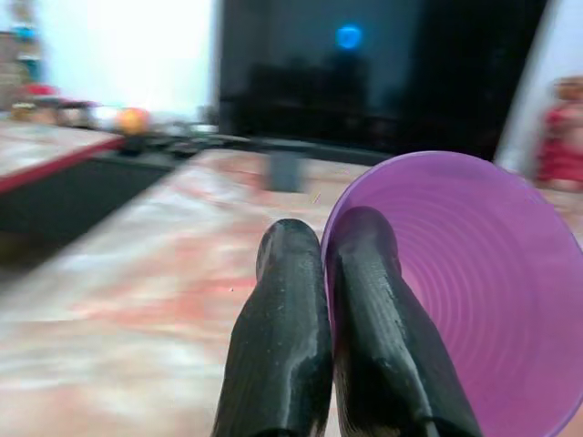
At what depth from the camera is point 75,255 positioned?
1.141 feet

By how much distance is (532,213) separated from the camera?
104mm

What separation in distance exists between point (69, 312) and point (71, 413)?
0.096 metres

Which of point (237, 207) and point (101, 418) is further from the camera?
point (237, 207)

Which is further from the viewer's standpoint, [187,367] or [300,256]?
[187,367]

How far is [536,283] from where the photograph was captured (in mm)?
106

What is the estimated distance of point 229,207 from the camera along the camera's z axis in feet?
1.654

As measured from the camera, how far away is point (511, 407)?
0.095 metres

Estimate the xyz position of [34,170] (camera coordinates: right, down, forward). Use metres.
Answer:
(-0.400, -0.078, 0.574)

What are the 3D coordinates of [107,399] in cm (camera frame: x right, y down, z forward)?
(-10.5, 10.2, 21.1)

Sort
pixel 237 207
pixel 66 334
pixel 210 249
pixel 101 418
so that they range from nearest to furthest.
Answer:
1. pixel 101 418
2. pixel 66 334
3. pixel 210 249
4. pixel 237 207

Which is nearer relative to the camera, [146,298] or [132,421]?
[132,421]

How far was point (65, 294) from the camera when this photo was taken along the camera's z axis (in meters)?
0.294

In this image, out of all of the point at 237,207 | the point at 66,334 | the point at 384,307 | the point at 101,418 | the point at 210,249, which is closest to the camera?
the point at 384,307

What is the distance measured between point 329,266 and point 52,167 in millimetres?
700

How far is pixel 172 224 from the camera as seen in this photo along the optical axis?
1.430ft

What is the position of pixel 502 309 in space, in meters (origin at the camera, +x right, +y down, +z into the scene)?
(0.065, 0.028, 0.113)

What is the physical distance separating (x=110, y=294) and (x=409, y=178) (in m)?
0.275

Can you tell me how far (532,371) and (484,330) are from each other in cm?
1.9

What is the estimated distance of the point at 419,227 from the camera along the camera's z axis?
126mm

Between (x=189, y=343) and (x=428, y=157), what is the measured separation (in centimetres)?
21.9

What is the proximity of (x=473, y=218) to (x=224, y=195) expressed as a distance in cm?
45.7

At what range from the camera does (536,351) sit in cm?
10.0
